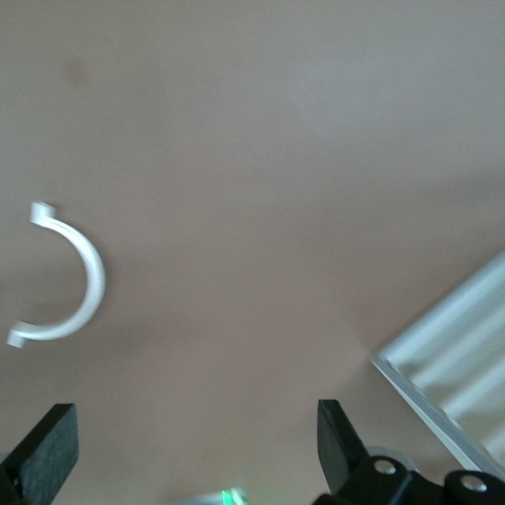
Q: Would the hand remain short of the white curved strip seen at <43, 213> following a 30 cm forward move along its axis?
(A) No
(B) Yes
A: (B)
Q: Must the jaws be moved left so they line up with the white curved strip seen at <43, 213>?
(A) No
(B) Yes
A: (B)
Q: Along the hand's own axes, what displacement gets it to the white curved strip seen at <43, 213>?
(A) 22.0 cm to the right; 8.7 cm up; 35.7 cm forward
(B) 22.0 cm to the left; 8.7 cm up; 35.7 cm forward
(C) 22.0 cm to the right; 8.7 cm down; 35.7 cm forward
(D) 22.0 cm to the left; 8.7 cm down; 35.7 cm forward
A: (B)
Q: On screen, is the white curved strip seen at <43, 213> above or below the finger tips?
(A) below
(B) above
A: (B)
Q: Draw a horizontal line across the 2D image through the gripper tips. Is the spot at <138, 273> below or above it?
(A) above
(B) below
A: (A)
